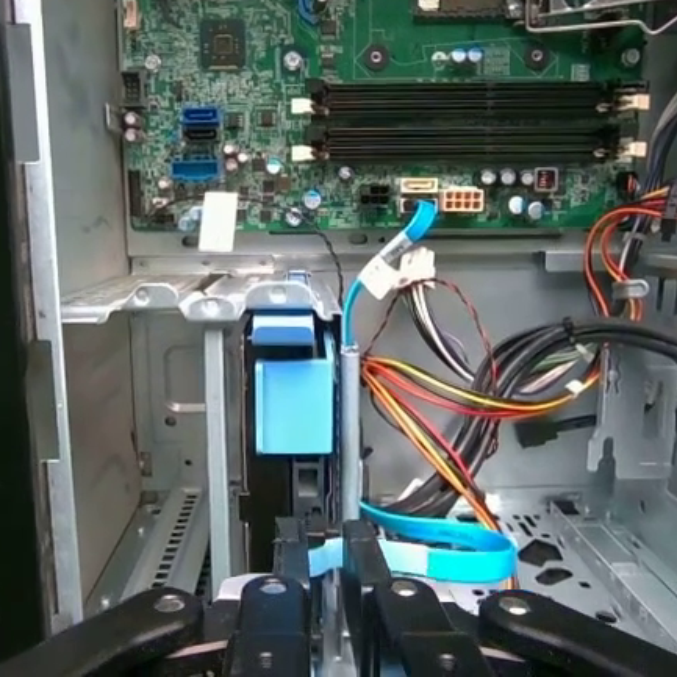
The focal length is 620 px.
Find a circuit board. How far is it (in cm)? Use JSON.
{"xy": [229, 36], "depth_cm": 28.6}
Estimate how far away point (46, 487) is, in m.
0.161
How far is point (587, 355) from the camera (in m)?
0.295
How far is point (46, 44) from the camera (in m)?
0.205
